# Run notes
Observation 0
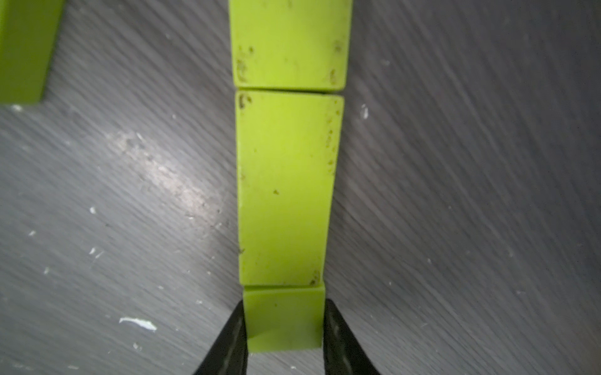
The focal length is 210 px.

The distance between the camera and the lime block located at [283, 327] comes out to 0.08 m.
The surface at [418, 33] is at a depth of 0.06 m.
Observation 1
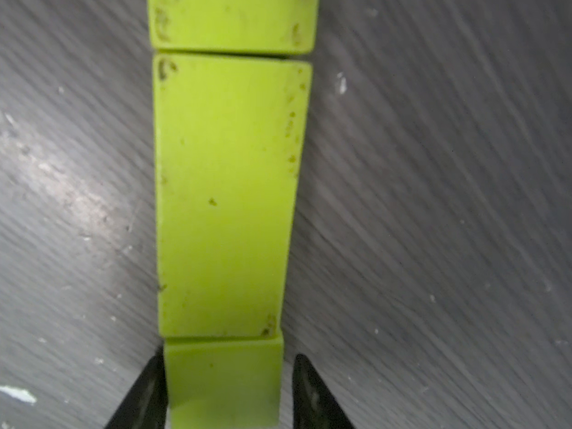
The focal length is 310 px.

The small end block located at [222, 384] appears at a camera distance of 0.08 m.
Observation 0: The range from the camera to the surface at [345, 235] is 0.08 m.
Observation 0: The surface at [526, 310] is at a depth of 0.10 m.
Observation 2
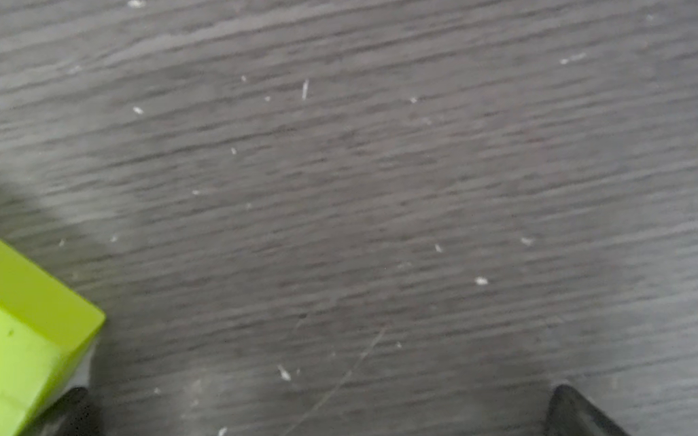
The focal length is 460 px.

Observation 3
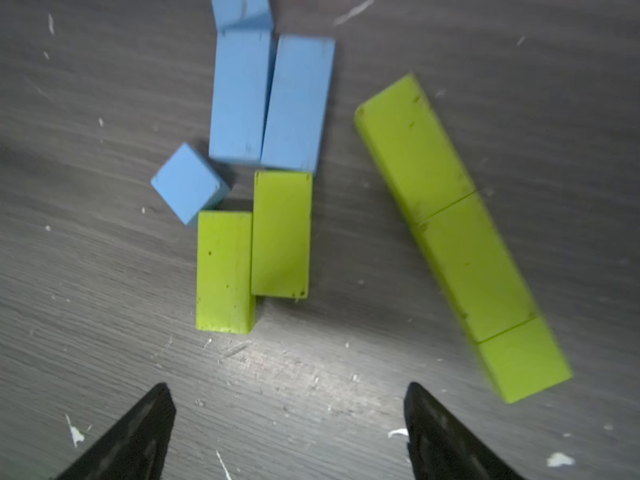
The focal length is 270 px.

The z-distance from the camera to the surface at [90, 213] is 0.15 m.
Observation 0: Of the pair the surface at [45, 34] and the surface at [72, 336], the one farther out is the surface at [72, 336].
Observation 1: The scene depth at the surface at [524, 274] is 0.10 m.
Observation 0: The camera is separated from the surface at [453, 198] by 0.08 m.
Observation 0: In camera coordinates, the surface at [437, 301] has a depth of 0.10 m.
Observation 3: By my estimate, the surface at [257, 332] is 0.15 m from the camera.
